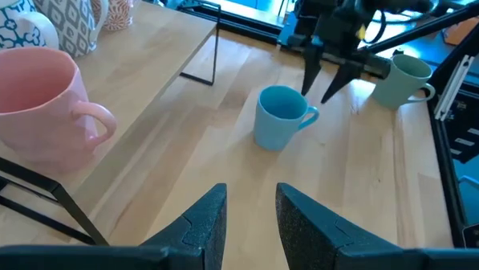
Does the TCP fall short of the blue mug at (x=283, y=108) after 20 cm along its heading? yes
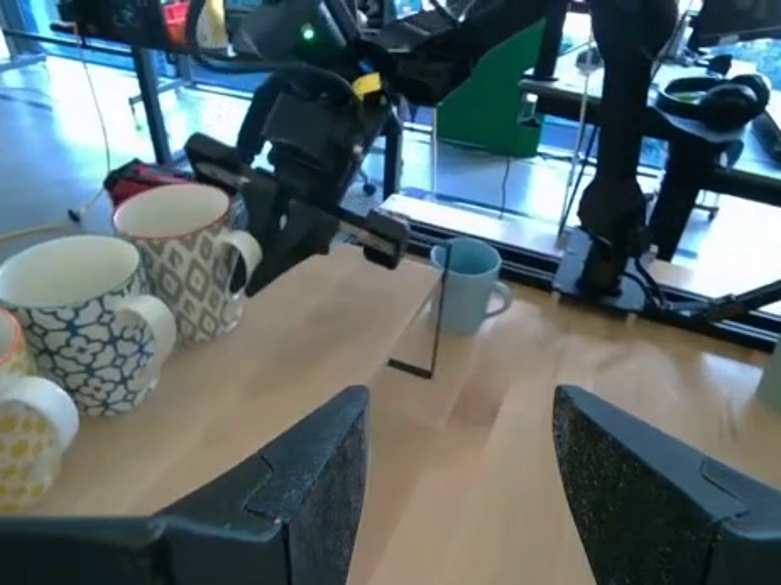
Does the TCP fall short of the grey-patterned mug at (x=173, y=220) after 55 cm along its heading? no
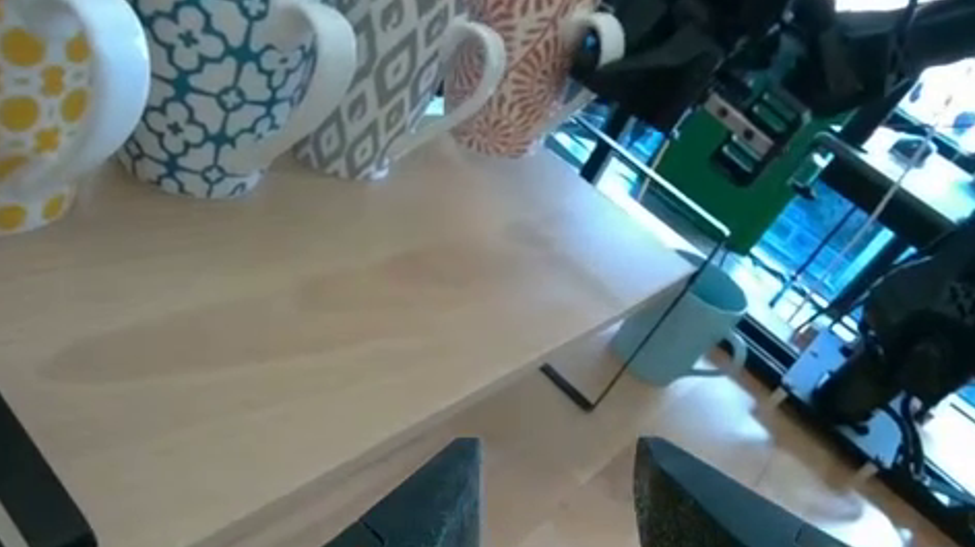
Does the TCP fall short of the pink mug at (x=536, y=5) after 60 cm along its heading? no
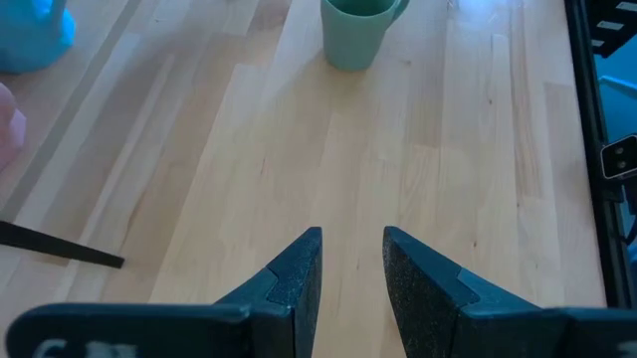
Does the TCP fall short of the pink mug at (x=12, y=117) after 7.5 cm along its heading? yes
